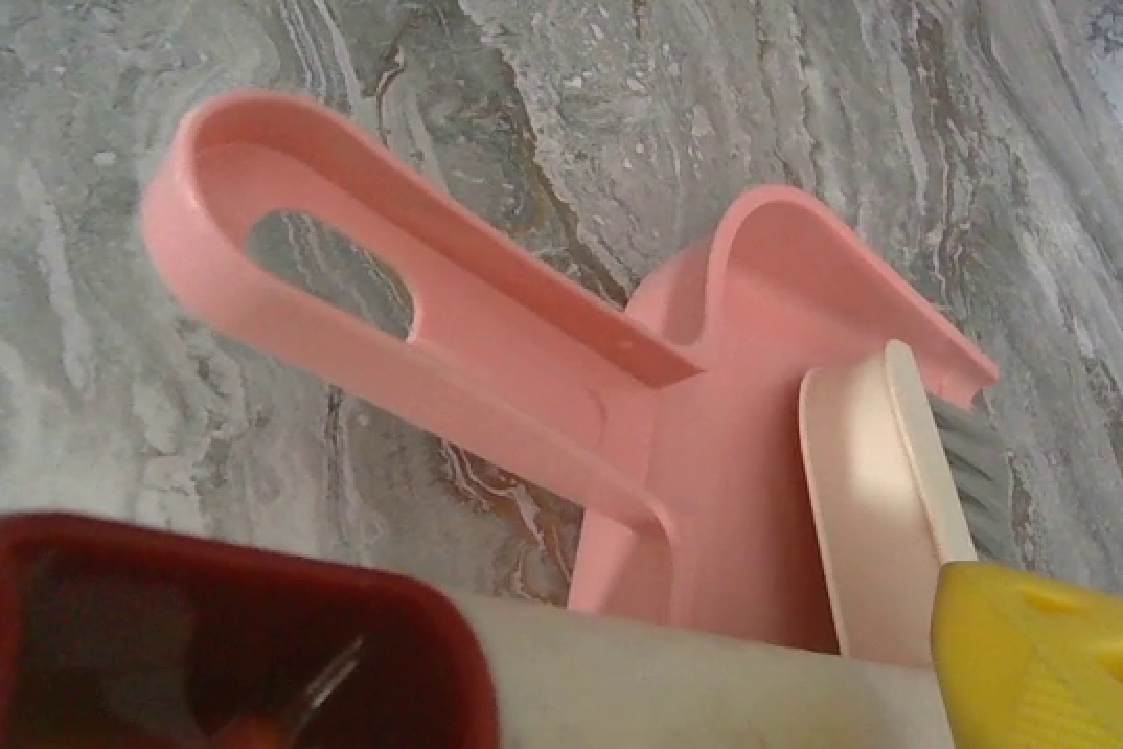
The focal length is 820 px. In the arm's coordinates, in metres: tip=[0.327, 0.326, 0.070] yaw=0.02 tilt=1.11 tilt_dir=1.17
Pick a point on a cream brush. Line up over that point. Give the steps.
Cream brush: at (887, 484)
Going straight down, the gripper lands at: (677, 607)
Gap right in the image: about 0.065 m
Gap up in the image: about 0.029 m
Image right, in the arm's axes = (cos(yaw), sin(yaw)) = (cos(0.02), sin(0.02)) = (1.000, 0.020)
Image up, in the arm's axes = (-sin(yaw), cos(yaw)) = (-0.020, 1.000)
Move = gap right * image right + gap up * image up = 0.065 * (1.000, 0.020) + 0.029 * (-0.020, 1.000) = (0.064, 0.030) m
Goal = tip + move = (0.327, 0.326) + (0.064, 0.030) = (0.391, 0.356) m
Length of the move = sqrt(0.064^2 + 0.030^2) = 0.071 m
Lined up to begin with (within 0.02 m)? 0.071 >= 0.02, so no
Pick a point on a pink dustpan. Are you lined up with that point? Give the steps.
Pink dustpan: at (707, 423)
Going straight down, the gripper lands at: (677, 607)
Gap right in the image: about 0.046 m
Gap up in the image: about 0.045 m
Image right, in the arm's axes = (cos(yaw), sin(yaw)) = (cos(0.02), sin(0.02)) = (1.000, 0.020)
Image up, in the arm's axes = (-sin(yaw), cos(yaw)) = (-0.020, 1.000)
Move = gap right * image right + gap up * image up = 0.046 * (1.000, 0.020) + 0.045 * (-0.020, 1.000) = (0.045, 0.046) m
Goal = tip + move = (0.327, 0.326) + (0.045, 0.046) = (0.372, 0.372) m
Length of the move = sqrt(0.045^2 + 0.046^2) = 0.064 m
Lined up (within 0.02 m)? 0.064 >= 0.02, so no
